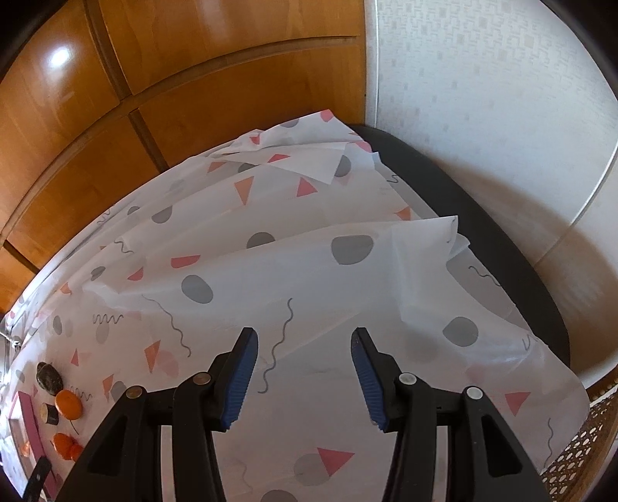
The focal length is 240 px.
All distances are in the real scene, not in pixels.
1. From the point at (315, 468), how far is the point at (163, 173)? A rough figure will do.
About 0.42 m
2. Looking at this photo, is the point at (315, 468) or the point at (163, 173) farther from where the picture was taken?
The point at (163, 173)
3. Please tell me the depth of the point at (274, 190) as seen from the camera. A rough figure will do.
About 0.27 m
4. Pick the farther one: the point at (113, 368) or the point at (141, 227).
The point at (141, 227)
